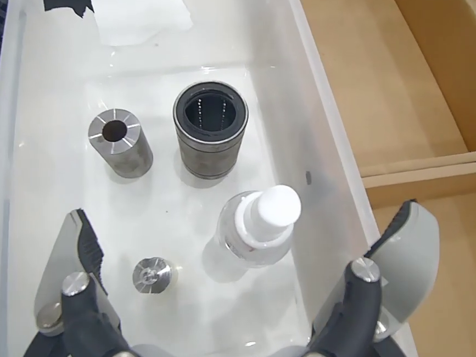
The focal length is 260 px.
Actual length of the grey steel cylinder at [120, 143], please. (Unit: inches) Answer: 2.3 inches
What's the grasp width for the grey steel cylinder at [120, 143]? (Unit: inches) Answer: 1.4 inches
So how far away from us is the small metal stud at [155, 275] in this picture? (Unit: inches) Answer: 6.5 inches
